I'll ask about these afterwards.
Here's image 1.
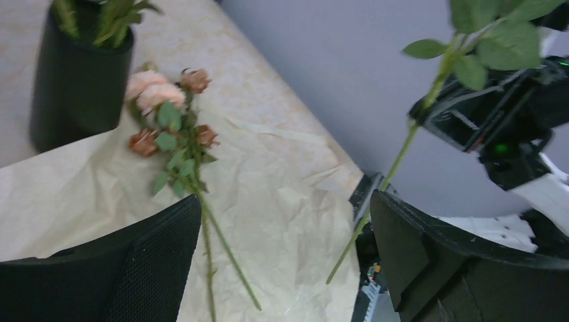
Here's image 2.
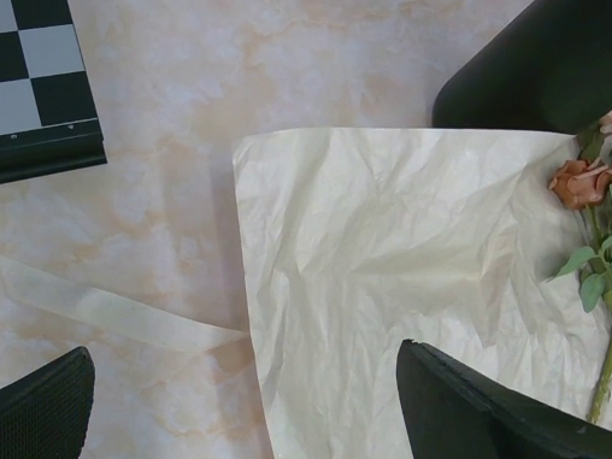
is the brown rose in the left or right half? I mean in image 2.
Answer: right
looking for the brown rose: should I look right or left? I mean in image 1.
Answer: left
